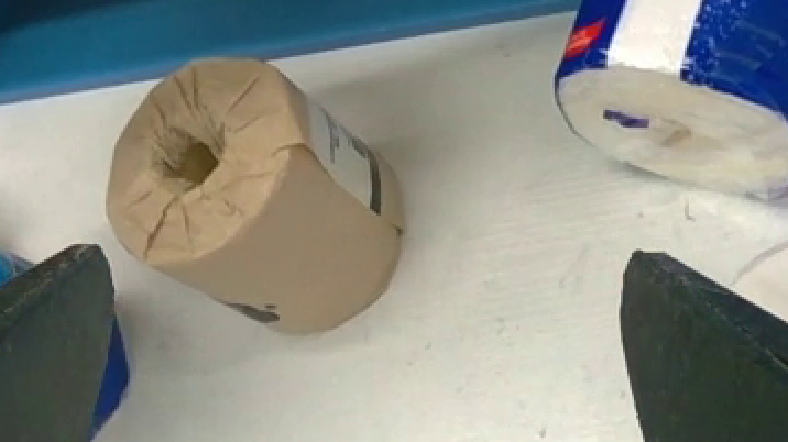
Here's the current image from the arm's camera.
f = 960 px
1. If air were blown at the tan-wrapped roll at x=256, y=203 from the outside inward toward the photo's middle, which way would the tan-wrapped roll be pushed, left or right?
right
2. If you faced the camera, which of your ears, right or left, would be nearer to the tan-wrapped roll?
right
